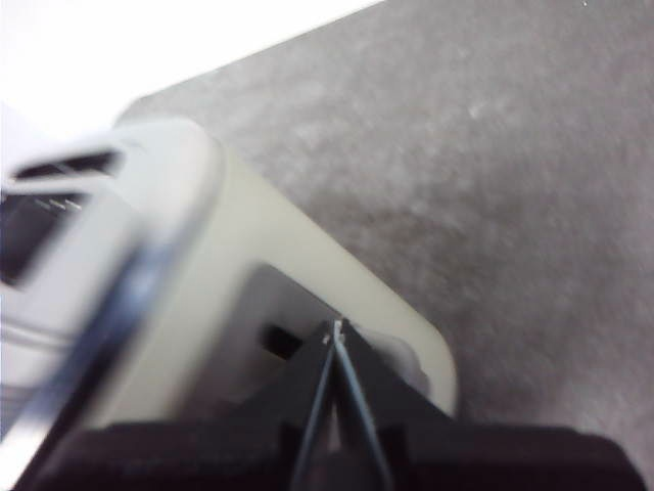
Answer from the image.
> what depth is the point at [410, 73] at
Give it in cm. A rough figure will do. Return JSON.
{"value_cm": 39}
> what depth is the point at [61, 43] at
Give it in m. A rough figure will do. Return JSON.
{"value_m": 0.85}
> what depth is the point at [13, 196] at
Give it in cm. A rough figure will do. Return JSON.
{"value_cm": 18}
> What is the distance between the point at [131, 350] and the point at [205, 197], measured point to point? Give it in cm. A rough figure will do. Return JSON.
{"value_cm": 4}
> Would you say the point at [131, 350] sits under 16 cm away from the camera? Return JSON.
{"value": true}
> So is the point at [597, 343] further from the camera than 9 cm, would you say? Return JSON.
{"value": true}
